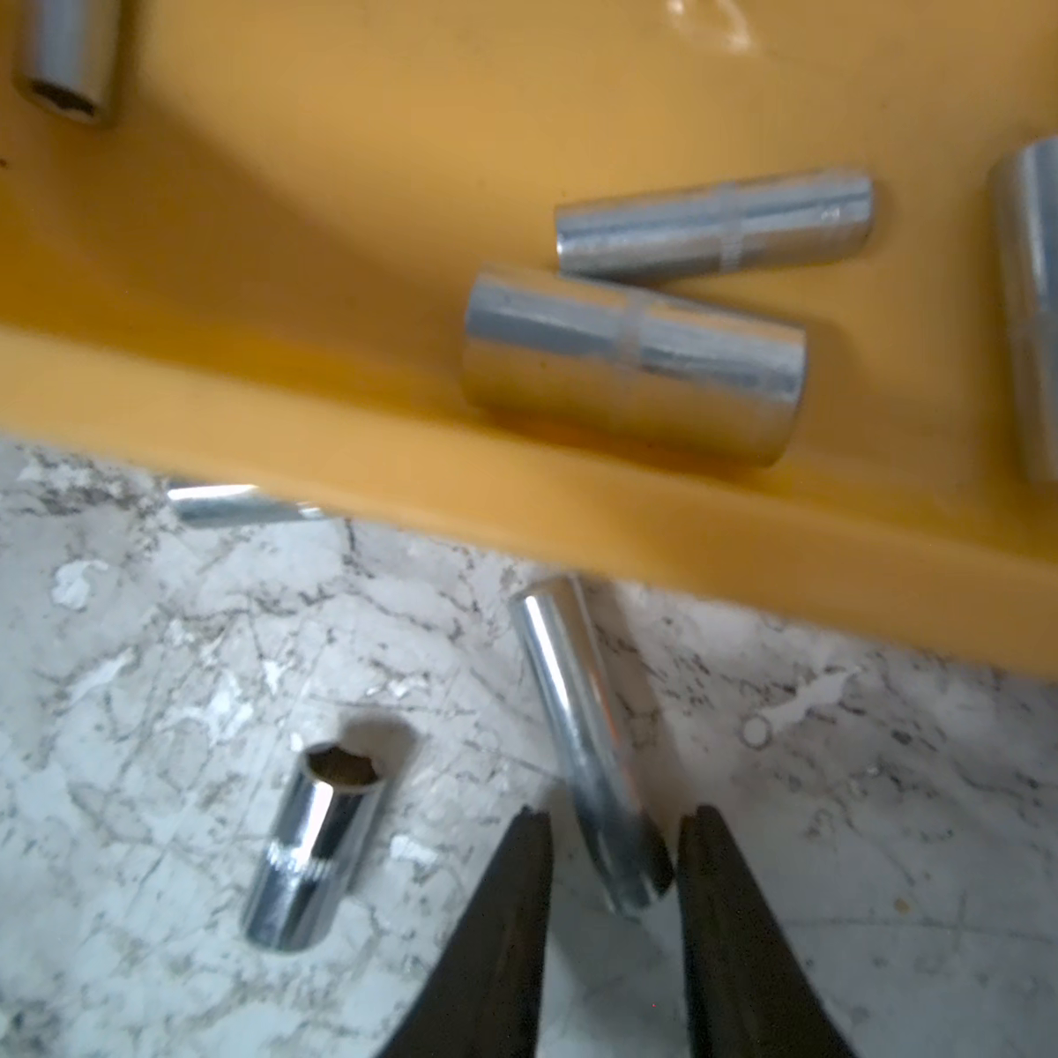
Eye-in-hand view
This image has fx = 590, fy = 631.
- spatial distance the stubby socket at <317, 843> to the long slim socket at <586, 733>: 4 cm.
